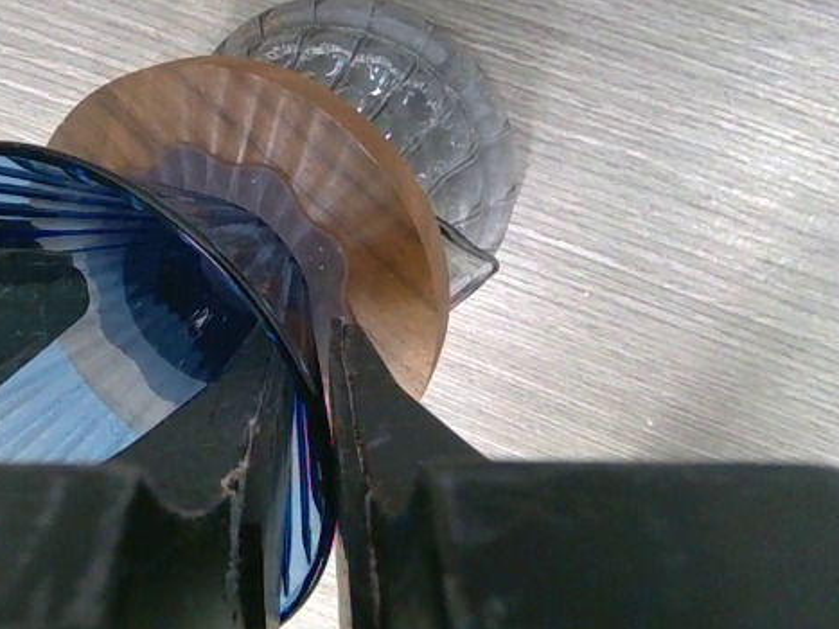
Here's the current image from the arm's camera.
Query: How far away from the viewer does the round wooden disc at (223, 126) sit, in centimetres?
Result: 15.5 cm.
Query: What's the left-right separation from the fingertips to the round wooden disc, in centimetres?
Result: Left: 1.7 cm.
